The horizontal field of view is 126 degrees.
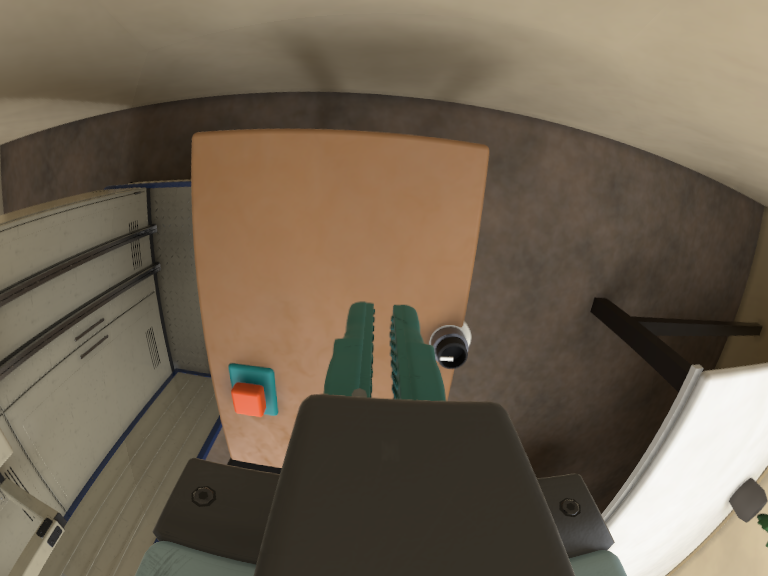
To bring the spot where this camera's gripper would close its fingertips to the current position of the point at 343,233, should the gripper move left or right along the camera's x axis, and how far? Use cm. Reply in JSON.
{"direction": "left", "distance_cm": 5.1}

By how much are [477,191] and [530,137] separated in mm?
894

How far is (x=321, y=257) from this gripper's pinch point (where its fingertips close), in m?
0.304

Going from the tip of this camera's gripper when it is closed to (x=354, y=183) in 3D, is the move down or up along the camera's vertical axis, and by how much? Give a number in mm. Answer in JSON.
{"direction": "up", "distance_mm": 145}

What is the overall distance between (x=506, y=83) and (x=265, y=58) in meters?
0.573

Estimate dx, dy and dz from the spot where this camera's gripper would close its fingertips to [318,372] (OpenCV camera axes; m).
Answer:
(-0.100, 0.114, 0.351)

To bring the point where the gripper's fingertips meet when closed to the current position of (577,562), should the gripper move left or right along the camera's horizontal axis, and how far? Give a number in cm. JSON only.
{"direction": "right", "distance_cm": 3.3}

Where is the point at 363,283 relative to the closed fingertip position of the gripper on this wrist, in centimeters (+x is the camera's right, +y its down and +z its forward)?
(-2.7, -2.1, 30.0)

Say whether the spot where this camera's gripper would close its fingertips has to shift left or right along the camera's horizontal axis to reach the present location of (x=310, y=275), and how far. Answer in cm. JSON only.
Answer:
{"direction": "left", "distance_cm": 9.8}

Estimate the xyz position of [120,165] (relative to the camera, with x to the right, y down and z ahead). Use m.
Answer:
(-1.101, -0.512, 1.108)

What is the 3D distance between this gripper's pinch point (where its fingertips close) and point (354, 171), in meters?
0.297

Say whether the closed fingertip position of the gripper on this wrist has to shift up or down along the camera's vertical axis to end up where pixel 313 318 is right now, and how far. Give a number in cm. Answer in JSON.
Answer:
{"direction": "down", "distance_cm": 2.8}

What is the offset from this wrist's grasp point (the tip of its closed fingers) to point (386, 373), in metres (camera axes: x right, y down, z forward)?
(0.005, 0.115, 0.352)

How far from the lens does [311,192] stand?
42.5 cm

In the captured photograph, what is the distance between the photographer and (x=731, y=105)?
1.115 ft

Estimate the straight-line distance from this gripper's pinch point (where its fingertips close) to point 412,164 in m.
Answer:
0.299

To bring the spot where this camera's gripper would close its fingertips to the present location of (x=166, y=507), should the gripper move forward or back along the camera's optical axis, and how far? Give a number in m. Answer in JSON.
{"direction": "back", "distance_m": 0.124}

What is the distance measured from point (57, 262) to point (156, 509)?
26.97 inches

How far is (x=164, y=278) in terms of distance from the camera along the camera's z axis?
1117 mm

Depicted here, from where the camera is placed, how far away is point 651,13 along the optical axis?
0.737 feet
